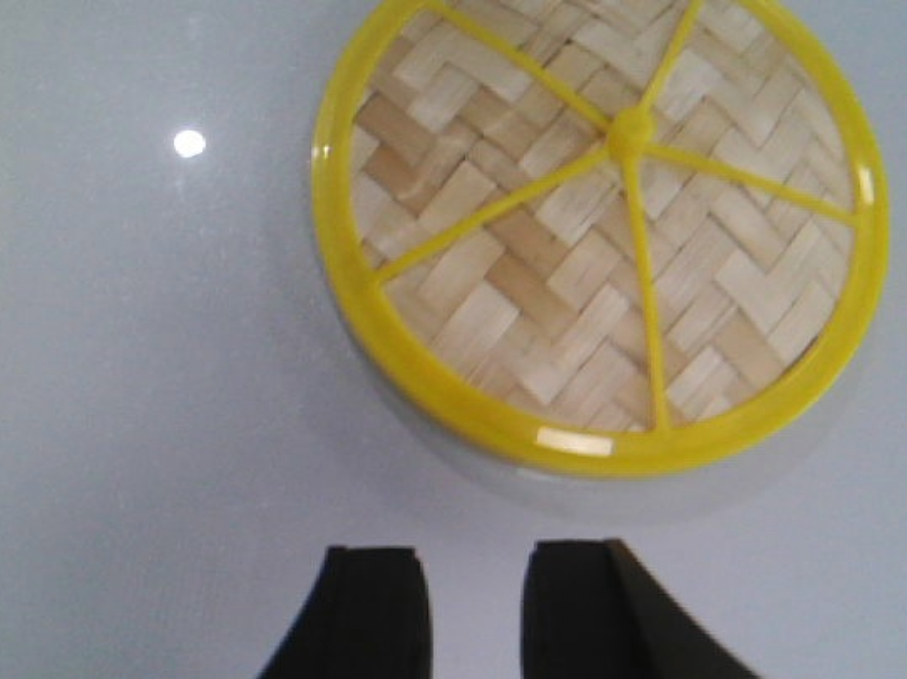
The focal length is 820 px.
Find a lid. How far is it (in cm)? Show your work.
Location: (601, 228)
Opposite edges: (317, 239), (887, 239)
Apparent span = 887 − 317 = 570 px
Actual span ≈ 21.4 cm
Depth = focal length × actual span ÷ apparent span = 820 × 21.4 ÷ 570 = 30.8 cm
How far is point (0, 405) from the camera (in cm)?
28.2
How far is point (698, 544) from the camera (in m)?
0.297
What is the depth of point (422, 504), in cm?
28.9
